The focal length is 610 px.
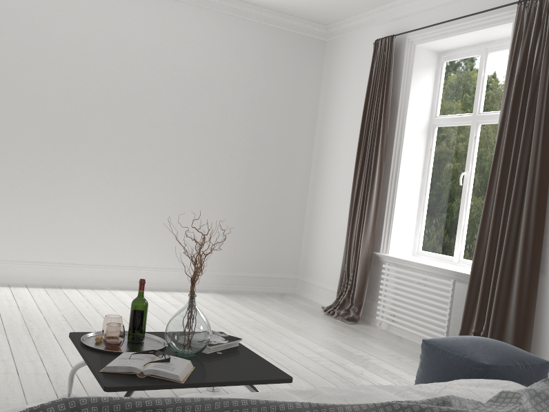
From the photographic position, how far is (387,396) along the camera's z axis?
182 centimetres

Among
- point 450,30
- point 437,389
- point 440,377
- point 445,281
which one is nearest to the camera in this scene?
point 437,389

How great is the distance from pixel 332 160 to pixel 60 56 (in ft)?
9.43

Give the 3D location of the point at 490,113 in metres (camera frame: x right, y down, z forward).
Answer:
(1.82, -0.78, 5.13)

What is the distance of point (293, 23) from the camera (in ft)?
22.0

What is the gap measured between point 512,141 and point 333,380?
2.10 metres

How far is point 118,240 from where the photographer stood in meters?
6.03

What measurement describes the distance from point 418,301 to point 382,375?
131 cm

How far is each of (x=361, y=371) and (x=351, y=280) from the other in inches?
73.4

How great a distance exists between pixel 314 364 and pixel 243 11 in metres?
3.93

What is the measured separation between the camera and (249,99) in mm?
6566

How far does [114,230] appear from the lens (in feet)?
19.7

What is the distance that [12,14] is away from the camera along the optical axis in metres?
5.47

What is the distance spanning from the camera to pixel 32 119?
560cm

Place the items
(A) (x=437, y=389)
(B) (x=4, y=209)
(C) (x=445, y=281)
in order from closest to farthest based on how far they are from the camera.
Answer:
(A) (x=437, y=389) → (C) (x=445, y=281) → (B) (x=4, y=209)

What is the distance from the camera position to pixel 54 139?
18.7 ft

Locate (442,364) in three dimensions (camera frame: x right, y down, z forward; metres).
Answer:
(0.92, 0.87, 3.31)

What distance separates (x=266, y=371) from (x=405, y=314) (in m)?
2.86

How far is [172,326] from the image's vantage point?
2.75m

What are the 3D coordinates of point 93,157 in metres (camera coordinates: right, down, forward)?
(-1.72, -0.46, 5.87)

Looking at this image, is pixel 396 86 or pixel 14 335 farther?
pixel 396 86

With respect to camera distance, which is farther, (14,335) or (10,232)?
(10,232)

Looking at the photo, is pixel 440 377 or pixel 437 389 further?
pixel 440 377
